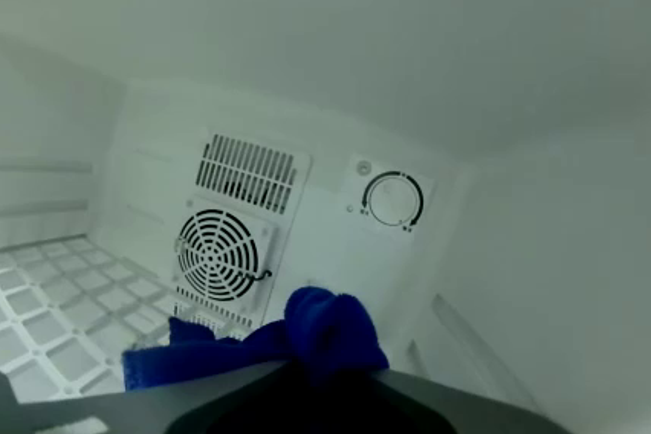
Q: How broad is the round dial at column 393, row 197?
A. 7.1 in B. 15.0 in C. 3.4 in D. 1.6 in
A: D. 1.6 in
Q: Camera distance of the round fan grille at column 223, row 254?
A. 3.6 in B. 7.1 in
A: B. 7.1 in
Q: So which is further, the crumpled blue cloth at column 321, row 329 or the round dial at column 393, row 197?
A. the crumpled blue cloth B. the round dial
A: B. the round dial
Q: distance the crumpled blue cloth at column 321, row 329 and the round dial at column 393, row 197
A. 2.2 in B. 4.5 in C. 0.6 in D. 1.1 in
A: B. 4.5 in
